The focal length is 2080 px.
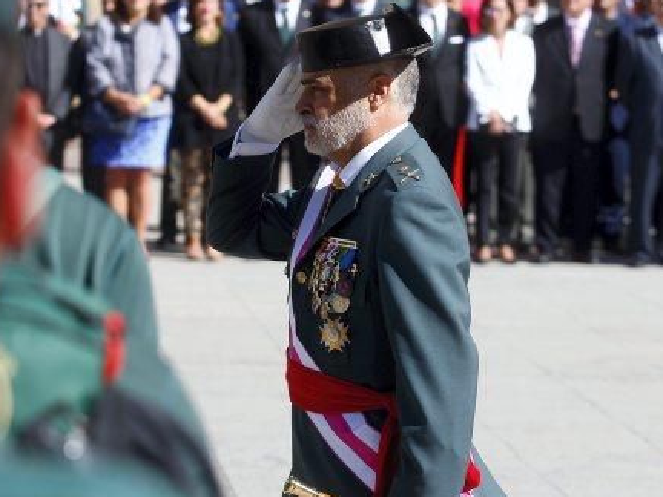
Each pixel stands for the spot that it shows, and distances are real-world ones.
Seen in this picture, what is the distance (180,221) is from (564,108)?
2.90 meters

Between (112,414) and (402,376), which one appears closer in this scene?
(112,414)

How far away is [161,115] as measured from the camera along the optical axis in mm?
13065

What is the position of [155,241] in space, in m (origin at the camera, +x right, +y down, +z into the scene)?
(-1.17, -0.05, 13.83)

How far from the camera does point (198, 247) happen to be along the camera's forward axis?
13133mm

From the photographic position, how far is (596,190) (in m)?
13.8

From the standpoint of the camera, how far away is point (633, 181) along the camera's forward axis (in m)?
13.8

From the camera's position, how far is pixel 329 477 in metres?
4.25

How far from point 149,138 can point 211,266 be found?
0.92 m

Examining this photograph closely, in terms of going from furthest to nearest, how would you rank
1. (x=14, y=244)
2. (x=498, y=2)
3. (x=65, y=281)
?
(x=498, y=2) → (x=65, y=281) → (x=14, y=244)

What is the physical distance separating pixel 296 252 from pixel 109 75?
883 cm

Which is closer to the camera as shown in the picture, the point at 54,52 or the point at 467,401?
the point at 467,401

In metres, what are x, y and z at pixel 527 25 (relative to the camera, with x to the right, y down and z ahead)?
(1.35, -1.54, 14.40)

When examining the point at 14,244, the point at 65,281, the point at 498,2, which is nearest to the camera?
the point at 14,244

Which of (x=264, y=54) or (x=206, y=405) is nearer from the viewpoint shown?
(x=206, y=405)

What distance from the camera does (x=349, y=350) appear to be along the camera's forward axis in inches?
164

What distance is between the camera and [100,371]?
161 centimetres

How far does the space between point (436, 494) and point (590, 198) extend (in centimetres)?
996

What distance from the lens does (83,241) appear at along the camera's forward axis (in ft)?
6.67

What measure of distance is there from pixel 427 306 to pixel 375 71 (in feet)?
2.20

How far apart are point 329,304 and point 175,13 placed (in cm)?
960

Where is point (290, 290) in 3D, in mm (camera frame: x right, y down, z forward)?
(-85, 89, 4366)

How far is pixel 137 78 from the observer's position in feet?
42.5
